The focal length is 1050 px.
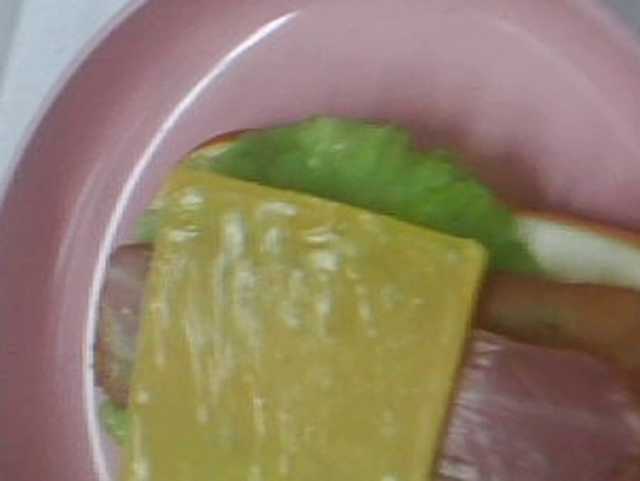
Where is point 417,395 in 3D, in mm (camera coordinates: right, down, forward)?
(20, 33, 222)

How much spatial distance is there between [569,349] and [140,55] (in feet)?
0.445

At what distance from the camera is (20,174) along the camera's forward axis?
286 mm

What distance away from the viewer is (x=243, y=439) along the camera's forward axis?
0.244 m

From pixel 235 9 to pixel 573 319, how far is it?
0.118m

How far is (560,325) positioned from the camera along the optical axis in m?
0.213

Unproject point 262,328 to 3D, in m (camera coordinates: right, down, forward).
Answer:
(-0.013, 0.020, 0.242)

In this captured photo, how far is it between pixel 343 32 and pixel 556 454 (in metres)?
0.117

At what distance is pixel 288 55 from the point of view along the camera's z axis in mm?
272

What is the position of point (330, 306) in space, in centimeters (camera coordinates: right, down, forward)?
(0.2, 1.5, 23.4)

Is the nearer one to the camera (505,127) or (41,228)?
(505,127)

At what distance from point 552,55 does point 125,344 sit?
0.123 m

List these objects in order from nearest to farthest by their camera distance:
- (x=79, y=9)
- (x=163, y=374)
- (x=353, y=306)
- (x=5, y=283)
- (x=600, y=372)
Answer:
1. (x=600, y=372)
2. (x=353, y=306)
3. (x=163, y=374)
4. (x=5, y=283)
5. (x=79, y=9)

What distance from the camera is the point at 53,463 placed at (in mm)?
292

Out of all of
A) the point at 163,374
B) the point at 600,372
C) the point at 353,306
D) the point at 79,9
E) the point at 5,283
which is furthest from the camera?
the point at 79,9

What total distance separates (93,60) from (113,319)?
68mm

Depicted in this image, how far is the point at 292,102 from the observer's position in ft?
0.896

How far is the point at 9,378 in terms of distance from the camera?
0.293 m

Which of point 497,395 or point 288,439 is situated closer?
point 497,395

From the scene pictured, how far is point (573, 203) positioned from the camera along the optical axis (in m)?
0.238

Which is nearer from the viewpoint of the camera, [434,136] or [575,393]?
[575,393]

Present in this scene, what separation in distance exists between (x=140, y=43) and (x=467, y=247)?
10.9cm

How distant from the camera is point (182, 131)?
11.28 inches
